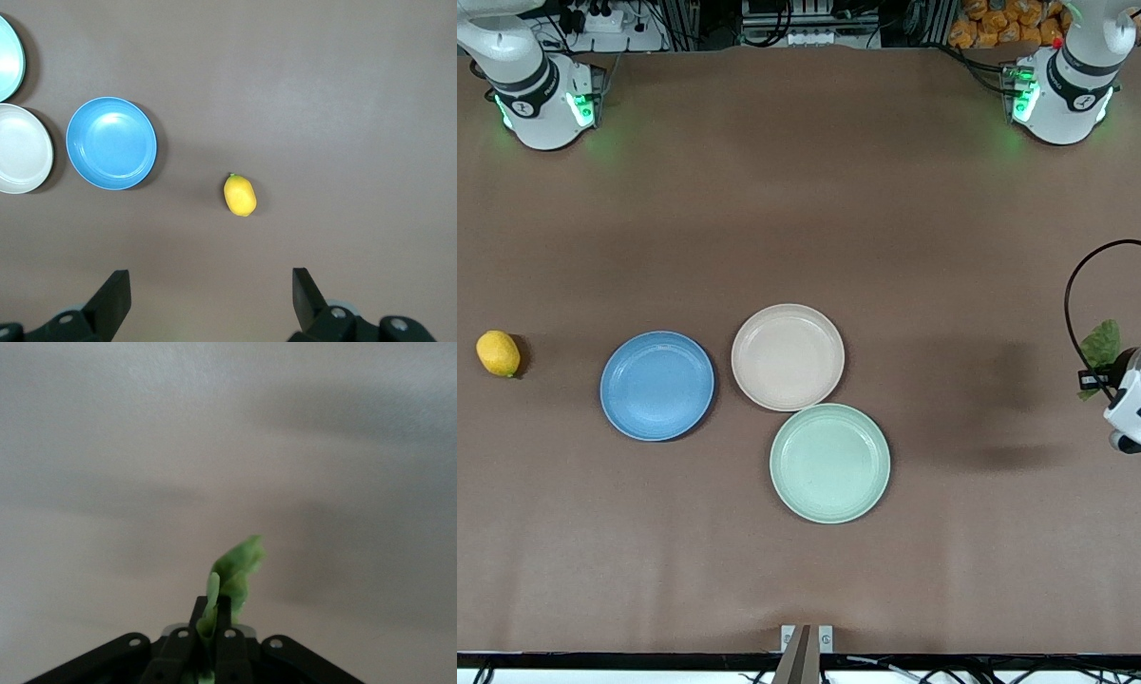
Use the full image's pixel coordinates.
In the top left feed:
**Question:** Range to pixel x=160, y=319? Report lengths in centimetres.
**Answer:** Around 67 cm

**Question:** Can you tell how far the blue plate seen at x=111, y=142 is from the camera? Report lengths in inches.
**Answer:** Around 24 in

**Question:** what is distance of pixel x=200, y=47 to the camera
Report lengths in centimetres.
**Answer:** Around 56 cm

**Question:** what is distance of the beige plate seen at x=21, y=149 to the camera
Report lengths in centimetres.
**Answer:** Around 61 cm

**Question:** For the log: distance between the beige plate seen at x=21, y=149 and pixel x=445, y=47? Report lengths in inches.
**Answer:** Around 36 in

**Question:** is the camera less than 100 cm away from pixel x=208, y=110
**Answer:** Yes

